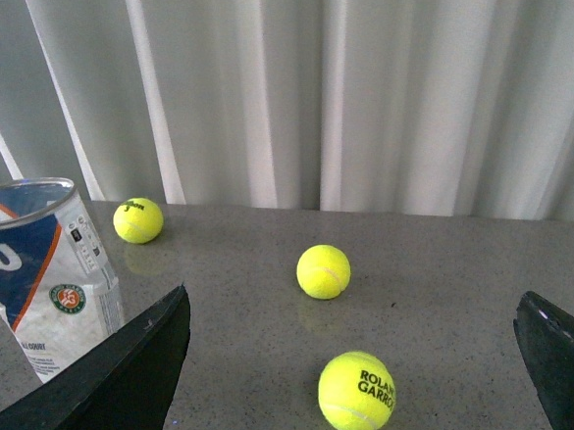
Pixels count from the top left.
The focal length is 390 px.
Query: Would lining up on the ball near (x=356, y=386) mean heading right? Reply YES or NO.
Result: YES
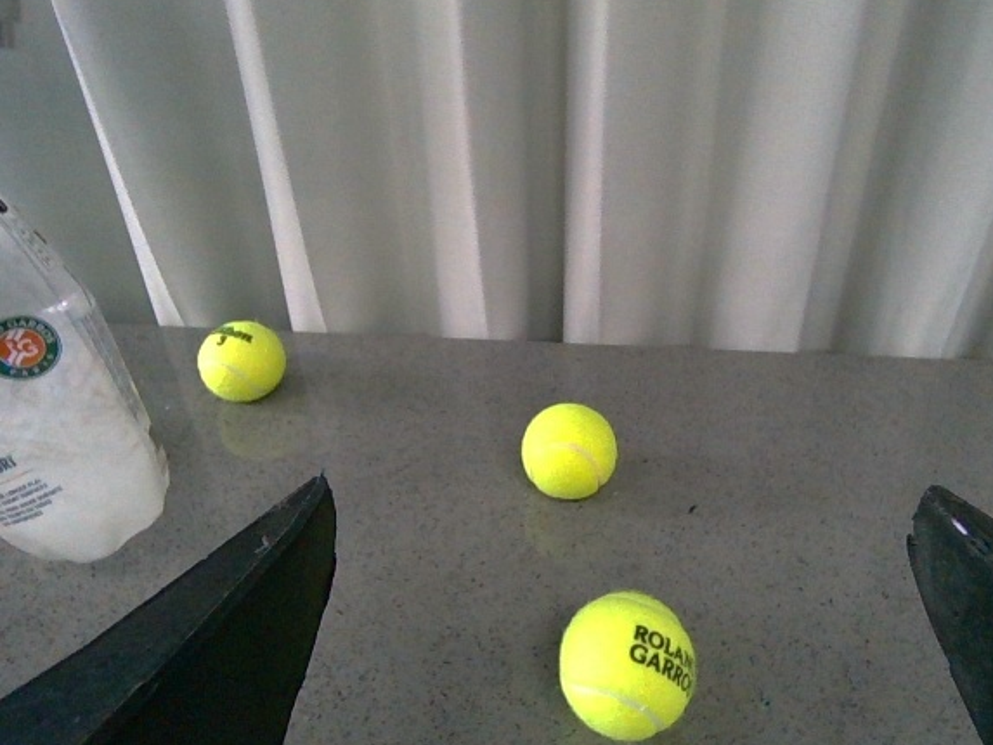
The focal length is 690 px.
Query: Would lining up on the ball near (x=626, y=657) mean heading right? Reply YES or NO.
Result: YES
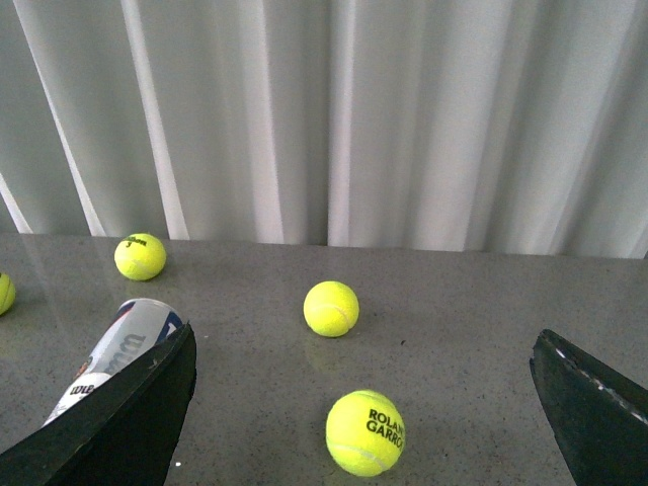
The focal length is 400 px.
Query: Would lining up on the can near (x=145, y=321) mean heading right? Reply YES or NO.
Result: NO
